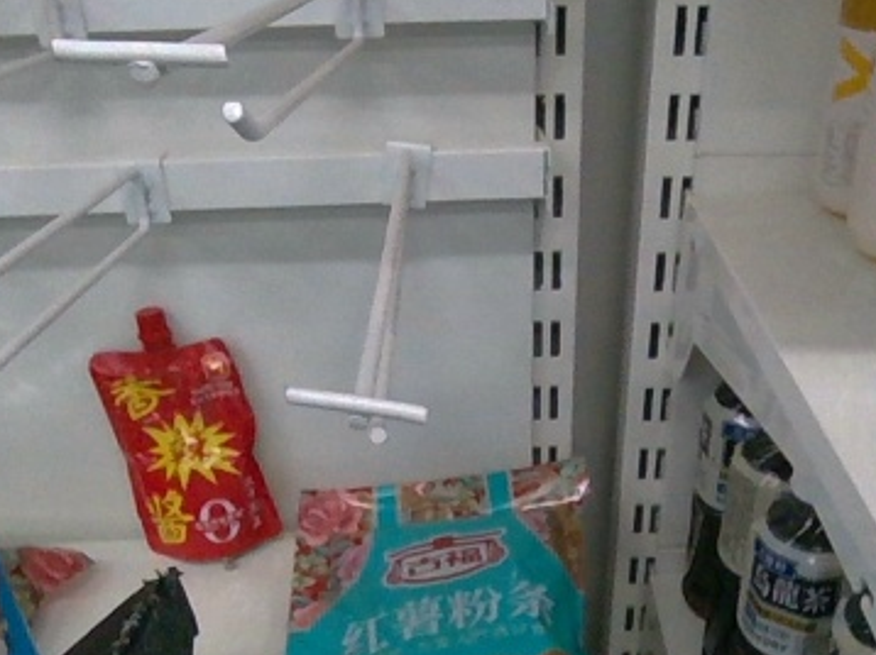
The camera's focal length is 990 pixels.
Input: If the camera turned toward the red pouch and badly overshot, from which edge of the view would the red pouch leave, right or left?
a. right
b. left
Output: a
Input: Taking x to grow rightward, would the offset dx = x_object - x_centre for the red pouch be negative or positive?
a. positive
b. negative
Output: b
